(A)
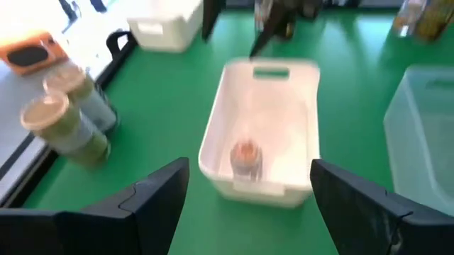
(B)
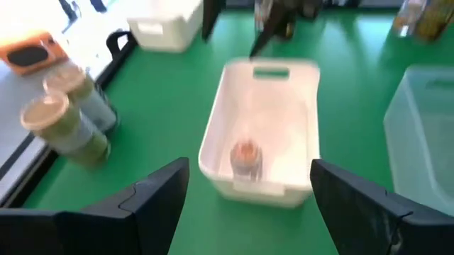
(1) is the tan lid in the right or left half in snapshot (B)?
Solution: left
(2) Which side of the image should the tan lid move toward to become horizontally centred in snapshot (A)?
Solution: right
